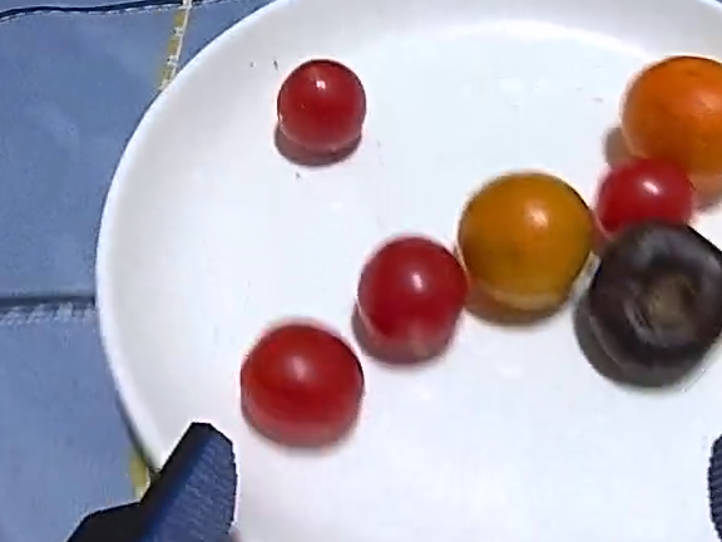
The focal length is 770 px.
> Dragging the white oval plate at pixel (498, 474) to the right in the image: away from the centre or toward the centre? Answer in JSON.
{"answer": "away from the centre"}
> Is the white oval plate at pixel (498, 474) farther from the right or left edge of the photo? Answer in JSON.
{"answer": "left"}
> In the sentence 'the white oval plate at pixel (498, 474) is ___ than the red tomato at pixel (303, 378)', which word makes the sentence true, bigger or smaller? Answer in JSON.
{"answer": "bigger"}
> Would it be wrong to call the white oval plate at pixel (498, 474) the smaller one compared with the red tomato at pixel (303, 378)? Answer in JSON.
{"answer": "yes"}
